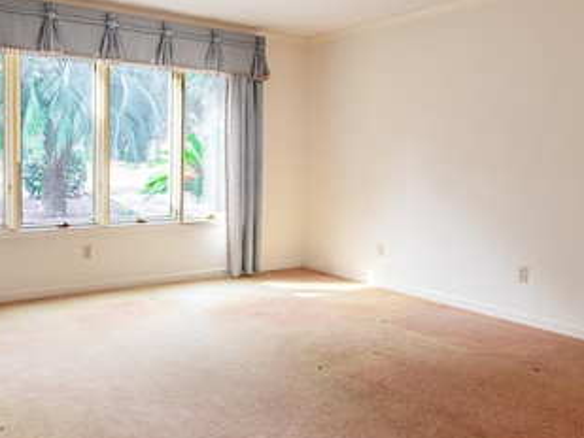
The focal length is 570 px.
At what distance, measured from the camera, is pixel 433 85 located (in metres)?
5.01

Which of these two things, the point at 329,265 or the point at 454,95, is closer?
the point at 454,95

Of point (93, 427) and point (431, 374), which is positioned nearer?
point (93, 427)

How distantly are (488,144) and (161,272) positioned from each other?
10.1 feet

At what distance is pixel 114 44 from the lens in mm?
4675

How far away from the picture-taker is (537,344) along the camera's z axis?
4.07 metres

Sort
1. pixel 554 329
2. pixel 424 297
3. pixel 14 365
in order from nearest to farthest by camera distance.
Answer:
pixel 14 365, pixel 554 329, pixel 424 297

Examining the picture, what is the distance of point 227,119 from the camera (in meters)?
5.58

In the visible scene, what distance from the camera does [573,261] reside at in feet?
14.0

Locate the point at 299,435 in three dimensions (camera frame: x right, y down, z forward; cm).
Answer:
(2, 96, 262)

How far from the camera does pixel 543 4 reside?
14.0 feet

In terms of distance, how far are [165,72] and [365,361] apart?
322 centimetres

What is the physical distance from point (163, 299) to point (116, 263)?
63 cm

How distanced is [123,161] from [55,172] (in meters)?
0.63

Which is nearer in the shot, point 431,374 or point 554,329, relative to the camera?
point 431,374

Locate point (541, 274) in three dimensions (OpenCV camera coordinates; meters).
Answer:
(1.79, 0.39, 4.44)

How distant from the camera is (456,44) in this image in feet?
15.8

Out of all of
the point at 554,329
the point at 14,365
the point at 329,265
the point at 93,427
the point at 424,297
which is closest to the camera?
the point at 93,427

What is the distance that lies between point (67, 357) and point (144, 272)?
1.93 meters

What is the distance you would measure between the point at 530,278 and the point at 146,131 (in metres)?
3.43

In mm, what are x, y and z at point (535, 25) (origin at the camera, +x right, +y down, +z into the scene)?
(1752, -1426, 4331)

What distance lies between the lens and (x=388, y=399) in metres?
3.06

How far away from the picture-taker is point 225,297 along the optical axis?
4977 millimetres
